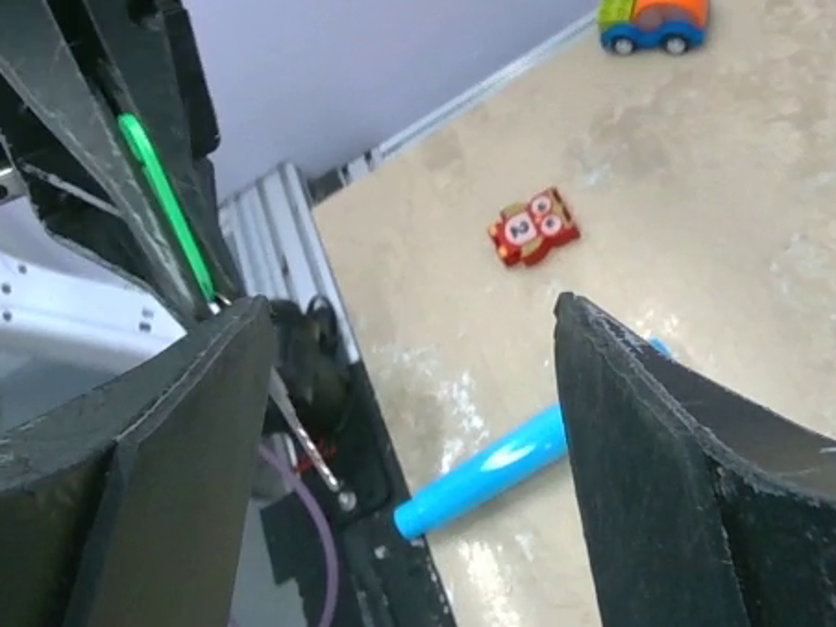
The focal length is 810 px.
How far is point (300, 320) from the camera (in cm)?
61.1
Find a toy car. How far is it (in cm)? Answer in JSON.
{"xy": [651, 15], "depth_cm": 71.9}
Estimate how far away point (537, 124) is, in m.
0.77
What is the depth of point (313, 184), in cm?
87.9
